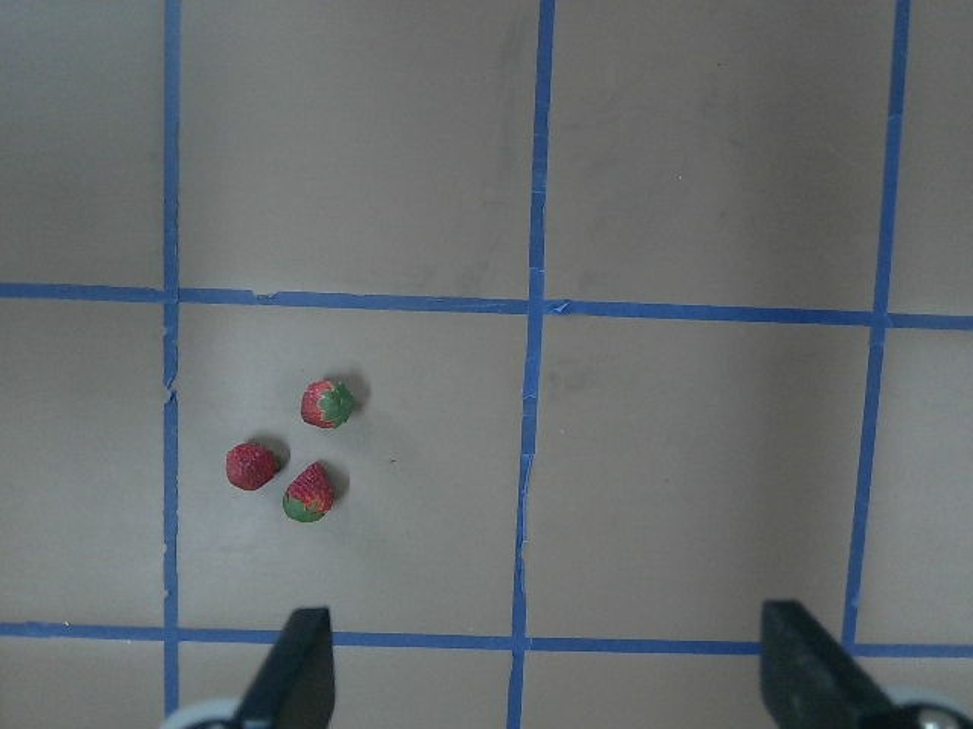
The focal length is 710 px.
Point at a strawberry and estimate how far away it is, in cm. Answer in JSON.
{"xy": [309, 497], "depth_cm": 45.2}
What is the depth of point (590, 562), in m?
0.492
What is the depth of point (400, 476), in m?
0.483
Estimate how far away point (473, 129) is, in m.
0.461
